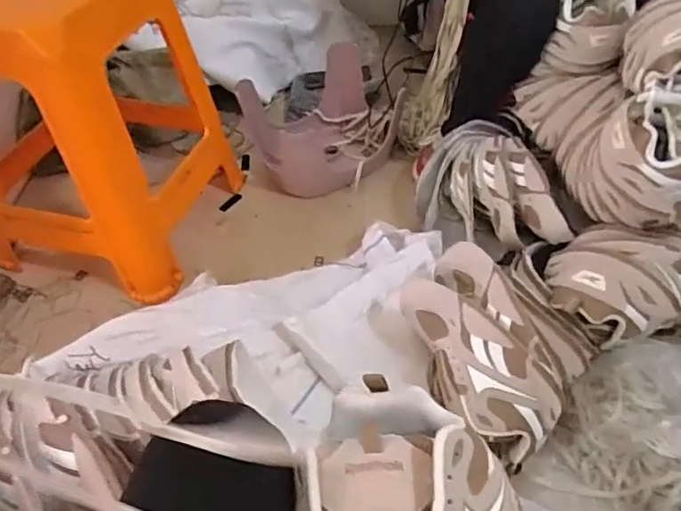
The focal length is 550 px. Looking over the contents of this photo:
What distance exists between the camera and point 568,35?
0.820 metres

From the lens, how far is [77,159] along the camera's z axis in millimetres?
807

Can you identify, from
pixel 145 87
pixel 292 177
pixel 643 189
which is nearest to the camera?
pixel 643 189

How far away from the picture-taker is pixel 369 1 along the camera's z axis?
1307 mm

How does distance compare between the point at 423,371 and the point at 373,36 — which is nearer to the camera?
the point at 423,371

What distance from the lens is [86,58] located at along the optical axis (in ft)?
2.485

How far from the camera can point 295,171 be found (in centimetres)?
104.8

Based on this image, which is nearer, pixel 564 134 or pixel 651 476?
pixel 651 476

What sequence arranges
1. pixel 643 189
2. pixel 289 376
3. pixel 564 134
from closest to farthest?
pixel 643 189
pixel 289 376
pixel 564 134

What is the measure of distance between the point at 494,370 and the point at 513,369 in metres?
0.022

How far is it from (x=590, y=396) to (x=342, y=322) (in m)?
0.354

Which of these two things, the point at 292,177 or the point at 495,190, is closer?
the point at 495,190

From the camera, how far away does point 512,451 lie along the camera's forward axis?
0.693 meters

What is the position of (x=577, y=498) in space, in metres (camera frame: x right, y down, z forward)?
(0.305, 0.313, 0.717)

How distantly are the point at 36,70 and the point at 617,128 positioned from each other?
2.436ft

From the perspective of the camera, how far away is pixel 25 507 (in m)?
0.517

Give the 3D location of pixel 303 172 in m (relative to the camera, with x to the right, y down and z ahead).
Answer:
(-0.069, -0.156, 1.052)

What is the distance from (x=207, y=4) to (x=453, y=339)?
100.6 cm

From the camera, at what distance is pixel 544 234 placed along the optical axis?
838 mm

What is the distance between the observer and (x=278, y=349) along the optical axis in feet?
2.590

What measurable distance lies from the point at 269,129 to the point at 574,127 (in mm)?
620

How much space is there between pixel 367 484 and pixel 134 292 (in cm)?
70.8

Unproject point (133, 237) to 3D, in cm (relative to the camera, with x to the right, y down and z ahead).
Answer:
(-34.3, -3.0, 91.9)
